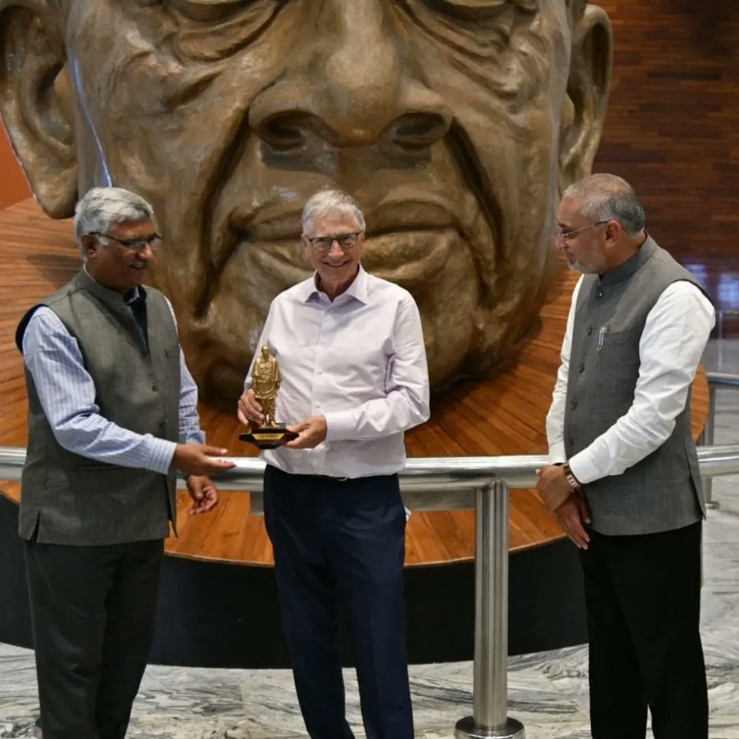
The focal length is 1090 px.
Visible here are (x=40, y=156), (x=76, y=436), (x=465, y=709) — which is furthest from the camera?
(x=40, y=156)

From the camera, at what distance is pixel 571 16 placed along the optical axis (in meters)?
3.47

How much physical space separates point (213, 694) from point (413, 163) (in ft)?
4.77

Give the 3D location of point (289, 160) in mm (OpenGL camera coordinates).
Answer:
(-213, 553, -2891)

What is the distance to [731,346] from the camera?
8836 millimetres

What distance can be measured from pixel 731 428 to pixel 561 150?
271cm

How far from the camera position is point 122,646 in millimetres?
1708

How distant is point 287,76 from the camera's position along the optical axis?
2.84 meters

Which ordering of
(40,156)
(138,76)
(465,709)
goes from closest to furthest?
1. (465,709)
2. (138,76)
3. (40,156)

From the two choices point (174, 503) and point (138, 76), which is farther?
point (138, 76)

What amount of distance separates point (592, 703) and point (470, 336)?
157 centimetres

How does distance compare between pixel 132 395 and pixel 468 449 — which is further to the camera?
pixel 468 449

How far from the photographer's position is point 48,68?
3.37 m

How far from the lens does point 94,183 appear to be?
10.4 ft

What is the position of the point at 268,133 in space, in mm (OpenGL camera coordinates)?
(-265, 619, -2871)

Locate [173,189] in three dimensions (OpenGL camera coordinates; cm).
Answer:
(-53, 48, -294)

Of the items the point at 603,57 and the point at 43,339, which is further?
the point at 603,57

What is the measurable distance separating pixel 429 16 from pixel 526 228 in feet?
2.13

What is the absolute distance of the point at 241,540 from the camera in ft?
8.78

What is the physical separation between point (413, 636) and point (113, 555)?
1.16 m

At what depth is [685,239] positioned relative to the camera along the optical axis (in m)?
8.57

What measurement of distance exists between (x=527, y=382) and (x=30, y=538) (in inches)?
83.4

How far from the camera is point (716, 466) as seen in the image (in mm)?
1963
